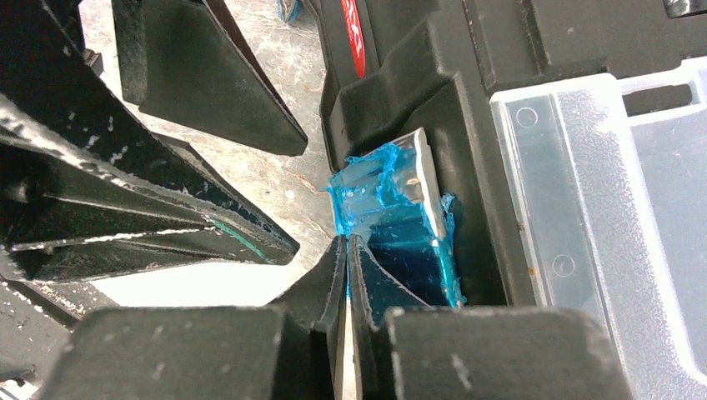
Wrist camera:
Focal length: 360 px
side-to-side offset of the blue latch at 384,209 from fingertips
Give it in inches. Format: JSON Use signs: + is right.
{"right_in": 0.5}
